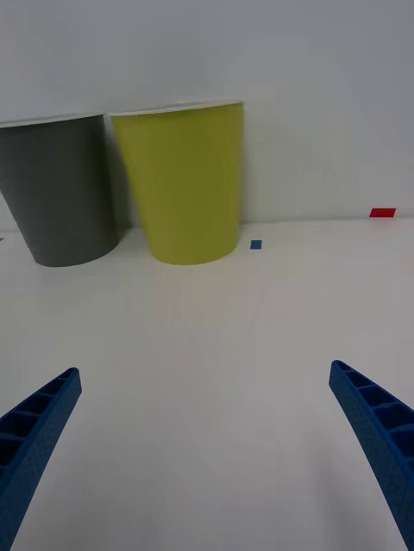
distance between the point at (191,291) and the point at (82,253) (centimeters) ... 22.7
the point at (99,317) depth (from camera) (centimeters) ... 43.9
viewer distance to the point at (24,295) (centimeters) ... 50.5
the point at (82,253) z-depth (centimeters) ... 57.9
camera range gap the point at (264,145) over the point at (186,138) (centimeters) ... 17.0
